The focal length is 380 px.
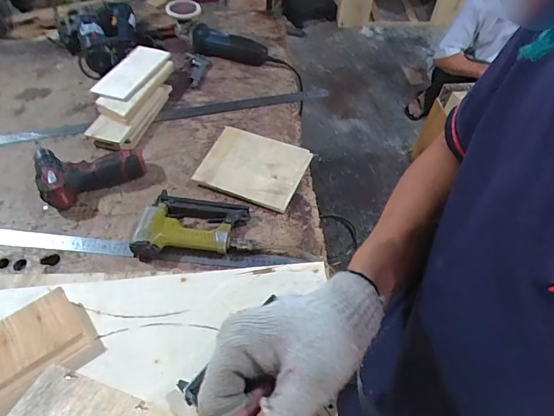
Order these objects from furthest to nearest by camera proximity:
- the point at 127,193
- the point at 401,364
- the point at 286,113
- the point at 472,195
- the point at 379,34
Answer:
1. the point at 379,34
2. the point at 286,113
3. the point at 127,193
4. the point at 401,364
5. the point at 472,195

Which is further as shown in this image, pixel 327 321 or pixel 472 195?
pixel 472 195

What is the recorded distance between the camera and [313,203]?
2.550 feet

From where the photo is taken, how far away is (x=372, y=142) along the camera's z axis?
184.4cm

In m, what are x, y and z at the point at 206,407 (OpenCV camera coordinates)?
(-0.044, 0.123, 0.237)

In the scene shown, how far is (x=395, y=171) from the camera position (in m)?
1.79

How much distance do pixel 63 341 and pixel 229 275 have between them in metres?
0.26

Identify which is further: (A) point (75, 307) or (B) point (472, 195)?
(A) point (75, 307)

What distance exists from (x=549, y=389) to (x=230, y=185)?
61.9 cm

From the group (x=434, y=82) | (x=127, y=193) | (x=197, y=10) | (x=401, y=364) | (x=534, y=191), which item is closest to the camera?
(x=534, y=191)

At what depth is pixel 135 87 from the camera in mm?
877

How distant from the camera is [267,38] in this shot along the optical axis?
1084mm

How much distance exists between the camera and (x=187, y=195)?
2.576 feet

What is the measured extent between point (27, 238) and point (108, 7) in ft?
2.39

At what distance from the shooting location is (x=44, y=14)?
2290 millimetres

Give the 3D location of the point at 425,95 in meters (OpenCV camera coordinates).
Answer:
(0.735, -0.555, 1.897)

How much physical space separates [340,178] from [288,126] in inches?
33.61

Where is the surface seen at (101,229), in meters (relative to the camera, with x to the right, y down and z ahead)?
(-0.338, 0.042, 0.737)

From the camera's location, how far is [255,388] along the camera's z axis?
9.97 inches

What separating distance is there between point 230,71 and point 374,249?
0.82 meters

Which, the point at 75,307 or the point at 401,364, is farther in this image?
the point at 75,307

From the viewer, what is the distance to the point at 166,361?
57.0cm

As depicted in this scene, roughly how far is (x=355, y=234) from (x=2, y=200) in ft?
4.13
